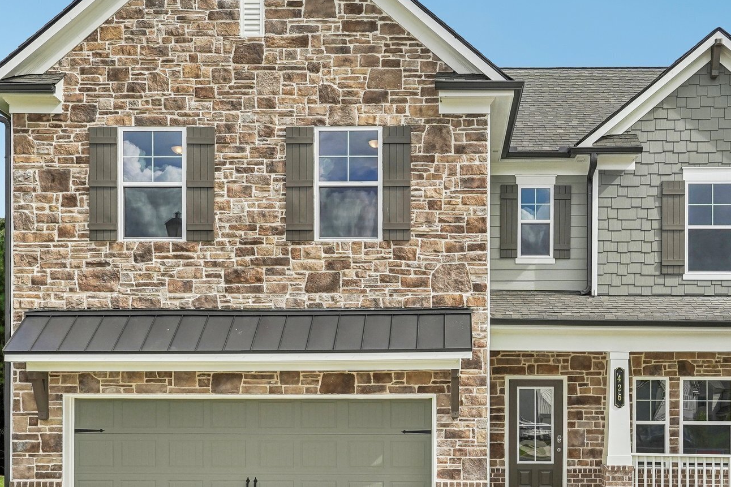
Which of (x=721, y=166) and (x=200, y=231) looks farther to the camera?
(x=721, y=166)

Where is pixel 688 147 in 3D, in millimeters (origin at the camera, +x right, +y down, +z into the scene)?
(5414, -1606, 12916)

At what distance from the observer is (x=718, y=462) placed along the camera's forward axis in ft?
40.2

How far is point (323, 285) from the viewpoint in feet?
35.0

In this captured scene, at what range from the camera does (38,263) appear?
36.0ft

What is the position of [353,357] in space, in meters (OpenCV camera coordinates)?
(-0.14, 1.42, 9.90)

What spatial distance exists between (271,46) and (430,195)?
115 inches

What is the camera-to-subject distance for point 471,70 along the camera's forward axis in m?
10.5

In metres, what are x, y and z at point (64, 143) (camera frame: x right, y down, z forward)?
(-4.01, -1.34, 10.98)

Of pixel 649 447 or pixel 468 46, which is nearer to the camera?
pixel 468 46

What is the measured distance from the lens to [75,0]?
1073 centimetres

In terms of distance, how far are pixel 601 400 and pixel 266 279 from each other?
6065mm

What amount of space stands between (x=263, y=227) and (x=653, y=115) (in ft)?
22.6

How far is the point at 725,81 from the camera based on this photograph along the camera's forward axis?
42.3 ft

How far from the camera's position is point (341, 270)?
35.0 feet

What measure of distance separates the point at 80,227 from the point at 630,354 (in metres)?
8.53

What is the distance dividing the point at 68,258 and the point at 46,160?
4.43ft

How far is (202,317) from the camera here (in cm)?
1065

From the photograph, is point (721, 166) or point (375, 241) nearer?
point (375, 241)

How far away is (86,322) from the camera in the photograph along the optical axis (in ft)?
35.1

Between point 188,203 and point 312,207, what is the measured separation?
165 centimetres
